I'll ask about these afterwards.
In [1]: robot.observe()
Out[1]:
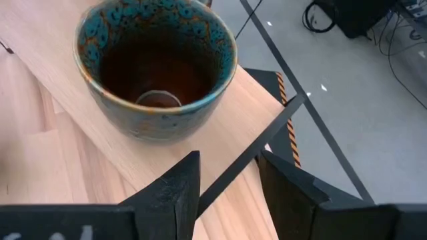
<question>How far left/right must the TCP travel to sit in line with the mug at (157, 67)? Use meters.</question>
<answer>0.061 m left</answer>
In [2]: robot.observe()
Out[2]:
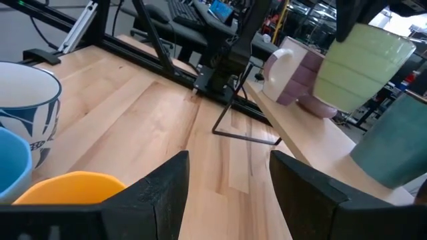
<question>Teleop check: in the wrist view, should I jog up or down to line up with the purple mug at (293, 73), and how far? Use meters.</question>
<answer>0.005 m up</answer>
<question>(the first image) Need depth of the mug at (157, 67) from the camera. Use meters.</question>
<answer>0.199 m</answer>
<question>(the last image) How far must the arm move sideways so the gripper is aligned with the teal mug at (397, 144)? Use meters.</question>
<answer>0.246 m right</answer>
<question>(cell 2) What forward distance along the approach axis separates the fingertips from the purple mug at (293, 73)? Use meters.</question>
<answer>0.260 m</answer>
